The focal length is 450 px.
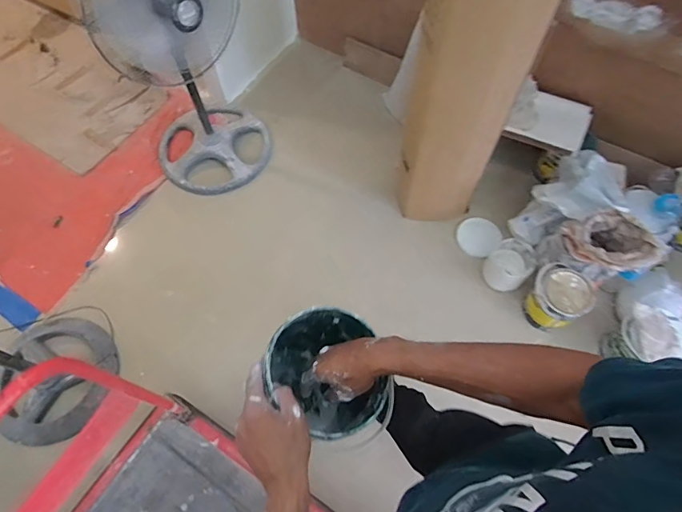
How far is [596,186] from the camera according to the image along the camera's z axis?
159.1 centimetres

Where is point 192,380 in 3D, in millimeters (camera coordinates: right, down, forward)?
(-538, 451, 1620)

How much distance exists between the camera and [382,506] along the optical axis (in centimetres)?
134.8

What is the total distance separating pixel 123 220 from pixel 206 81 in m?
0.744

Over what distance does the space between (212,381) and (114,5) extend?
1231mm

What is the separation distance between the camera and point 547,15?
106.4 centimetres

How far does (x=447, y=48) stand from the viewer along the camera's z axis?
1.191 meters

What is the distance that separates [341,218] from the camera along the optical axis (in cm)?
200.0

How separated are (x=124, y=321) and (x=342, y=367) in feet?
4.402

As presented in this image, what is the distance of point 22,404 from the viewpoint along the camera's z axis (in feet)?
4.716

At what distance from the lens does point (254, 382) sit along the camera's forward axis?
1.789ft

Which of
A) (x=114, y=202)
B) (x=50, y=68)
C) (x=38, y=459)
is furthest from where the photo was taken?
(x=50, y=68)

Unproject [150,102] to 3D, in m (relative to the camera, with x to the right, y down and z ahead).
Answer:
(-0.896, -0.720, 2.098)

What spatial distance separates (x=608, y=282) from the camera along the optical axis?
5.347ft

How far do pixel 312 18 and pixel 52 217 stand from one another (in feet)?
4.886

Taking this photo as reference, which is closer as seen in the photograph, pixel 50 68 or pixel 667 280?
pixel 667 280

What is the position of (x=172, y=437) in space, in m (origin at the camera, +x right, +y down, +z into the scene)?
(-0.487, 0.524, 1.292)

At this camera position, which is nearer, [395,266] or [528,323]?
[528,323]

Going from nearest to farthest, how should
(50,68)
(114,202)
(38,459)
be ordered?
(38,459) < (114,202) < (50,68)

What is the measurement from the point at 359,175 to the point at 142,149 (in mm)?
955

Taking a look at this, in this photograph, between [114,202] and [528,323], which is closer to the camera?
[528,323]

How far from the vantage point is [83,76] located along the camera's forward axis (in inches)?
87.00

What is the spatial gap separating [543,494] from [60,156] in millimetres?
2295
